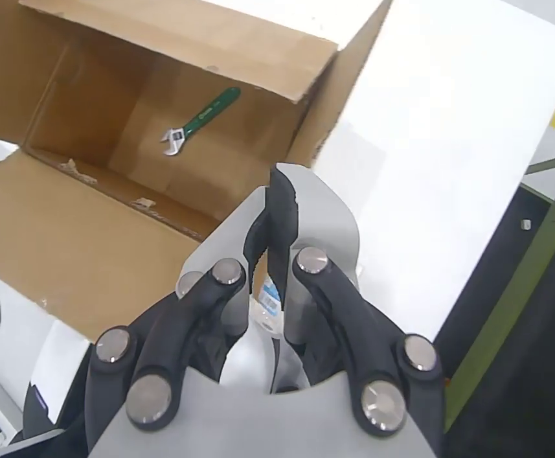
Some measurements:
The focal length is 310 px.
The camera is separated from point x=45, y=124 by 357 millimeters.
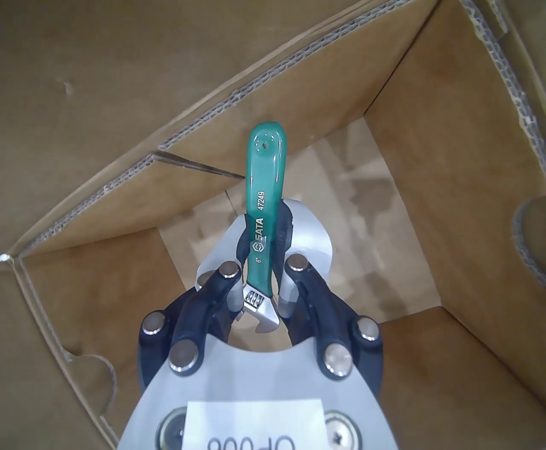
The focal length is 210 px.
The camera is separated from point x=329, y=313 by 93 millimeters.
